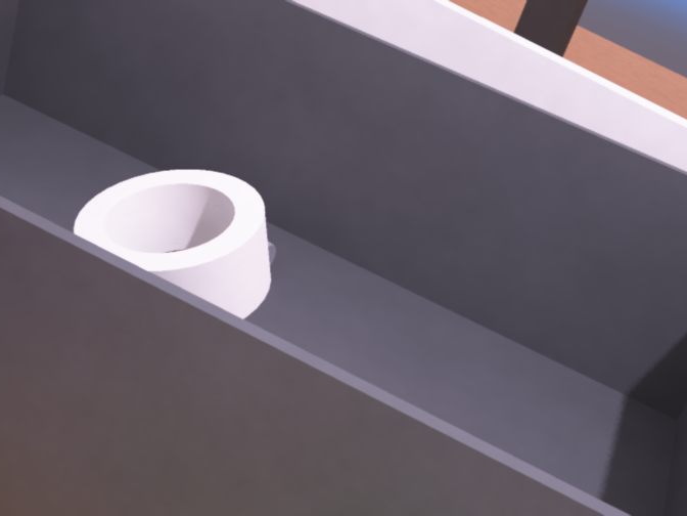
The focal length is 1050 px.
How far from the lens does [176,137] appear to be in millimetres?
816

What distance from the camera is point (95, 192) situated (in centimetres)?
76.8

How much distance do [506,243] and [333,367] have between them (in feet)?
1.312

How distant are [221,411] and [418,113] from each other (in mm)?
395

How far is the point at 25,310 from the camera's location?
1.337 feet

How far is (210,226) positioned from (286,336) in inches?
3.68

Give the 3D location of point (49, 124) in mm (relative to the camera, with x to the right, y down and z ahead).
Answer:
(-237, -108, 839)

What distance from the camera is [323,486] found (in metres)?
0.387

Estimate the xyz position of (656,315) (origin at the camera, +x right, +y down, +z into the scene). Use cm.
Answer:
(21.8, 4.0, 73.3)

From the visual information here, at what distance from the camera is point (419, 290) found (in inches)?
31.10

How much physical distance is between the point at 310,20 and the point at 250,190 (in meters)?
0.178

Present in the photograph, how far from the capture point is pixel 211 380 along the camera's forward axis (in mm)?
388

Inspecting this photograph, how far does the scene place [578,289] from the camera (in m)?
0.746

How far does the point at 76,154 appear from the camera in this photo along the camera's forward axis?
2.658 feet

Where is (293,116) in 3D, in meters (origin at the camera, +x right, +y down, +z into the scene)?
(-0.037, -0.105, 0.774)

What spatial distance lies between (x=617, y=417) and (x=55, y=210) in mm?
418

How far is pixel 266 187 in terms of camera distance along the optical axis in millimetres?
804

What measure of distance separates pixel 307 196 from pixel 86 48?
0.689ft
